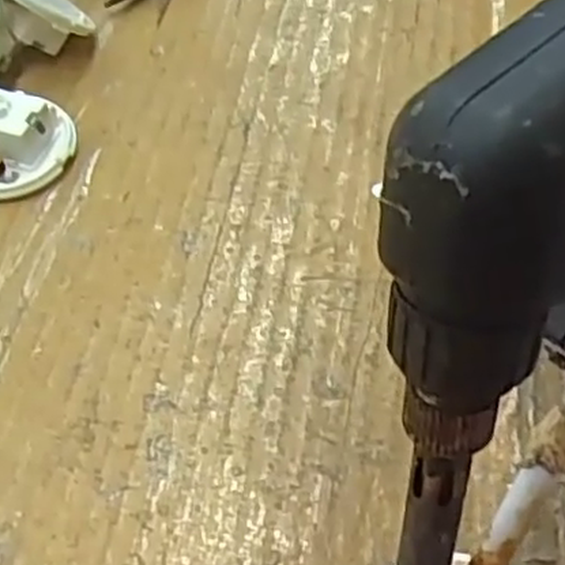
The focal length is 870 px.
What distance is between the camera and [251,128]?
0.26 meters

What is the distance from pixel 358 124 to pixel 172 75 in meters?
0.06

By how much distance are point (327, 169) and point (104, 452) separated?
0.335 ft

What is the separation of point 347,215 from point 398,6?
9.3 centimetres

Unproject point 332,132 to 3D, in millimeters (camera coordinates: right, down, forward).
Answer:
(15, -44, 255)

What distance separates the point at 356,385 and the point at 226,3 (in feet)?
0.49

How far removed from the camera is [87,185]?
0.24 meters

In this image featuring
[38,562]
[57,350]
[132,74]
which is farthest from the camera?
[132,74]

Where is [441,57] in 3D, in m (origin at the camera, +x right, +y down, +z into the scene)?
(0.051, -0.072, 0.279)

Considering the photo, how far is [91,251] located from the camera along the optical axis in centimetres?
22.9

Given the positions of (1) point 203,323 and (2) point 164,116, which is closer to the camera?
(1) point 203,323

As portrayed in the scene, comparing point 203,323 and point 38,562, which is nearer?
point 38,562

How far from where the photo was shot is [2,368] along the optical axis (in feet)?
0.68

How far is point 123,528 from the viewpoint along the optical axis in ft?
0.61

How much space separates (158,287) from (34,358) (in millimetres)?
35

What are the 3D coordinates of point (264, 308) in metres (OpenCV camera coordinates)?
(-0.005, 0.006, 0.219)

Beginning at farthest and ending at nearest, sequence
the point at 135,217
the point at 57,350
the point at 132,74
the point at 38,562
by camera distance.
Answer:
1. the point at 132,74
2. the point at 135,217
3. the point at 57,350
4. the point at 38,562

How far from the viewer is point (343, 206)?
0.24m

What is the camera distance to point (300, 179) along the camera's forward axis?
0.804ft

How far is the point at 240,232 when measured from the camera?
0.23 m

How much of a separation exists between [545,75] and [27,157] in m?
0.17

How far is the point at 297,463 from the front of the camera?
195 mm
